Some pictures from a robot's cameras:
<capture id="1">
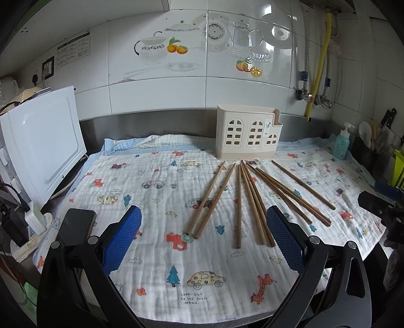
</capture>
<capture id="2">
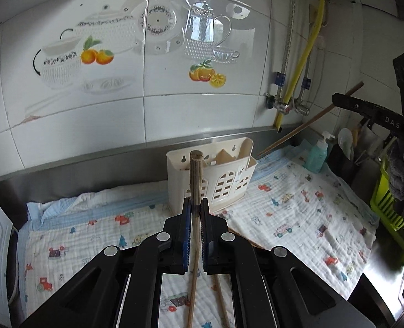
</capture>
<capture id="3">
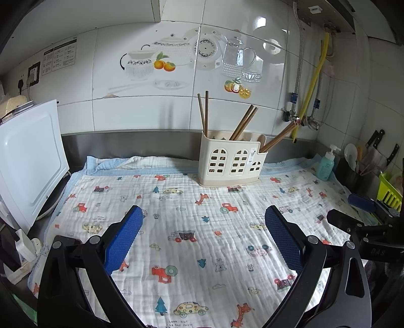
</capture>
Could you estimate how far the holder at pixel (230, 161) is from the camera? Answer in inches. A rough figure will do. ~16 inches.
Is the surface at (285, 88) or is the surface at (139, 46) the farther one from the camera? The surface at (285, 88).
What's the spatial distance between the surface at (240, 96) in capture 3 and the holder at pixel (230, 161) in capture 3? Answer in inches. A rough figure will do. ~9 inches.
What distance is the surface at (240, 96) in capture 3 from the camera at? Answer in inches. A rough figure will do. ~19 inches.
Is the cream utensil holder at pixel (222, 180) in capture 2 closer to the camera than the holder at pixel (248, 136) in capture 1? Yes.
